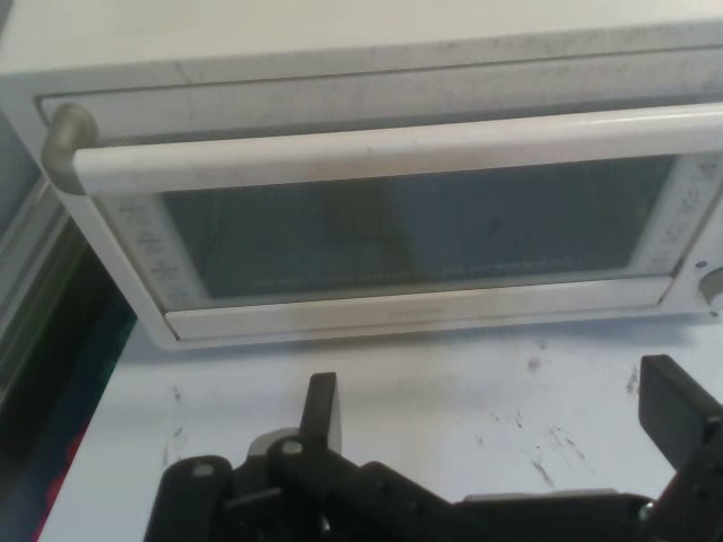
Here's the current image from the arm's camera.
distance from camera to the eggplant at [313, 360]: not in this picture
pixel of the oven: [397, 226]
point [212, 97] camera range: 0.355 metres
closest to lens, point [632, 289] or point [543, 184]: point [543, 184]
